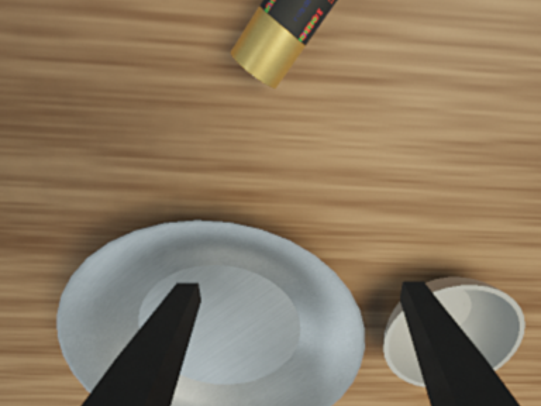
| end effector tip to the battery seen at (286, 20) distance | 11.5 cm. |
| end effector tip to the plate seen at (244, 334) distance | 17.4 cm. |
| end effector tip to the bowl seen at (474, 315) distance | 20.2 cm. |
